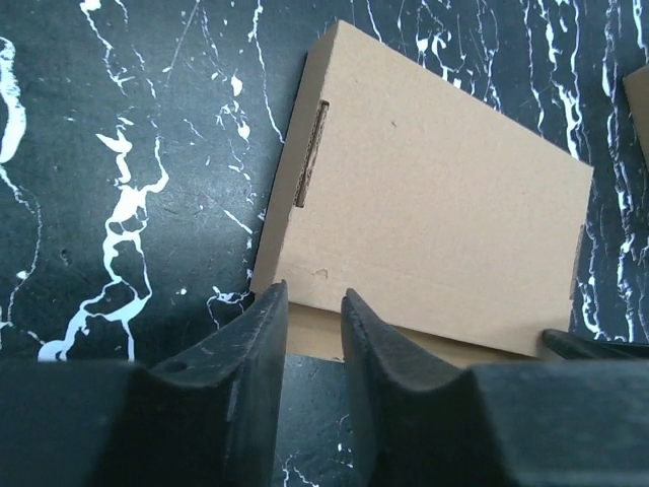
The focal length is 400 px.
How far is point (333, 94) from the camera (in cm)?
17.9
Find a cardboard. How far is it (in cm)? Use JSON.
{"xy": [416, 198], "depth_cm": 19.7}
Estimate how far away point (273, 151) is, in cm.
20.0
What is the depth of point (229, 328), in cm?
10.2
